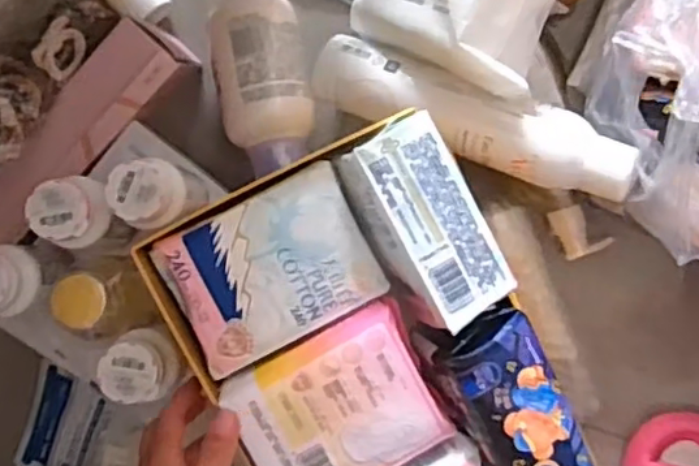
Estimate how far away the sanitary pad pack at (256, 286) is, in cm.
50.5
